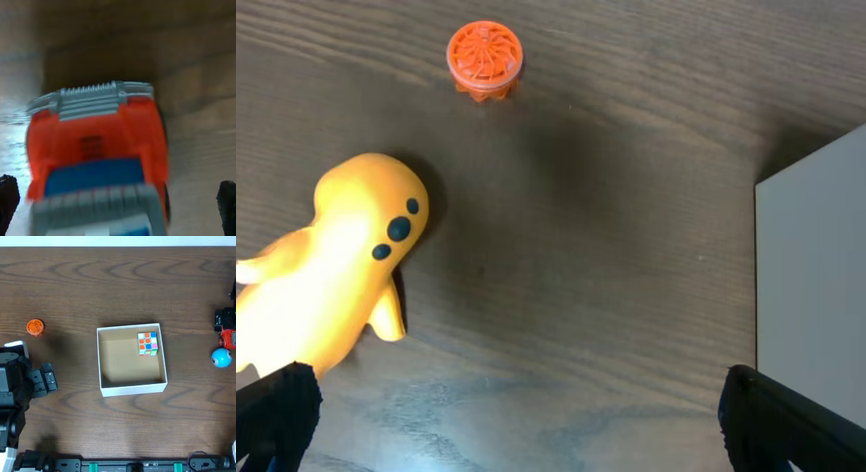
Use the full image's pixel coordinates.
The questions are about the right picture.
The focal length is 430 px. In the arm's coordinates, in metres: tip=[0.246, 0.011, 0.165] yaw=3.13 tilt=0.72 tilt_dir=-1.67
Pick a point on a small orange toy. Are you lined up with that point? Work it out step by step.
Small orange toy: pixel (483, 58)
Where the gripper would land if lowered straight down: (489, 362)
Error right in the image ≈ -0.010 m
Error up in the image ≈ 0.198 m
Image right, in the arm's axes = (cos(yaw), sin(yaw)) = (cos(3.13), sin(3.13)) = (-1.000, 0.012)
Image up, in the arm's axes = (-sin(yaw), cos(yaw)) = (-0.012, -1.000)
Move = error right · image right + error up · image up = -0.010 · (-1.000, 0.012) + 0.198 · (-0.012, -1.000) = (0.008, -0.198) m
Target = tip + move = (0.246, 0.011) + (0.008, -0.198) = (0.254, -0.187) m
Length of the move = √(0.008² + (-0.198)²) = 0.198 m
Lined up (within 0.02 m)? 0.198 ≥ 0.02, so no
